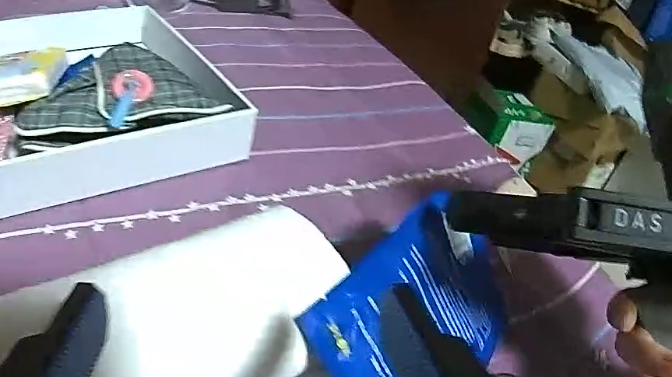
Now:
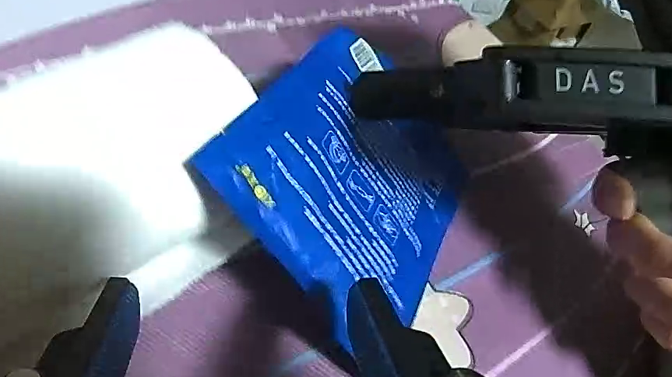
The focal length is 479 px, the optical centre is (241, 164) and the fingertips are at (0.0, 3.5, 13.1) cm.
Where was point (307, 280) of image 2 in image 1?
out of view
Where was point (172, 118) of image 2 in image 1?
[276, 281]
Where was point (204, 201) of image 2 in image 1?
[300, 350]
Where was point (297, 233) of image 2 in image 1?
[364, 375]
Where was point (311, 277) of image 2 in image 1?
out of view
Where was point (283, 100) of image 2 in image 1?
[370, 270]
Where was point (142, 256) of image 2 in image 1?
out of view
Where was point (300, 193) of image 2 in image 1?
[371, 344]
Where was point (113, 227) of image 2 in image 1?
[241, 371]
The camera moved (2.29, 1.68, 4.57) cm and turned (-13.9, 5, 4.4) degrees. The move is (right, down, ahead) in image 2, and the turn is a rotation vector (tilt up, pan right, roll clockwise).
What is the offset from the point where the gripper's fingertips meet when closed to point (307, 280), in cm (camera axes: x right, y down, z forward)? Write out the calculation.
Match in image 1: out of view, so can't triangulate
Depth by eye ≈ 13.4 cm
Right of the camera = (x − centre x) × depth ÷ focal length = (307 − 241) × 13.4 ÷ 479 = 1.8 cm
Down from the camera = (y − centre y) × depth ÷ focal length = (280 − 164) × 13.4 ÷ 479 = 3.2 cm
Offset = (right, down, depth) − fingertips = (1.8, 3.2, 13.4) − (0.0, 3.5, 13.1) = (1.8, -0.3, 0.3) cm
Between the fingers? yes
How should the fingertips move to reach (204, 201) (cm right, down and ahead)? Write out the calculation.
Match in image 1: (300, 350)
Lens distortion: too large to triangulate
Depth by eye ≈ 13.5 cm
Right of the camera = (x − centre x) × depth ÷ focal length = (204 − 241) × 13.5 ÷ 479 = -1.0 cm
Down from the camera = (y − centre y) × depth ÷ focal length = (201 − 164) × 13.5 ÷ 479 = 1.0 cm
Offset = (right, down, depth) − fingertips = (-1.0, 1.0, 13.5) − (0.0, 3.5, 13.1) = (-1.0, -2.5, 0.4) cm
Between the fingers? no
